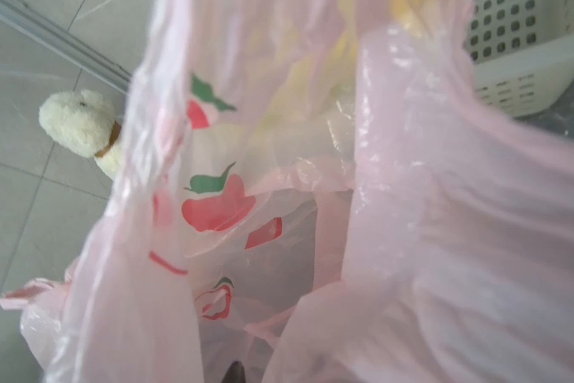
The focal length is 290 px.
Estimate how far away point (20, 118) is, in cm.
57.2
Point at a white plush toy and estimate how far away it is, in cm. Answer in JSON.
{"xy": [76, 116], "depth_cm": 46.4}
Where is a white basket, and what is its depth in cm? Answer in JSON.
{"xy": [560, 6], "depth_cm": 22.3}
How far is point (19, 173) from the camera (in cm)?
56.1
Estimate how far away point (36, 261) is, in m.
0.56
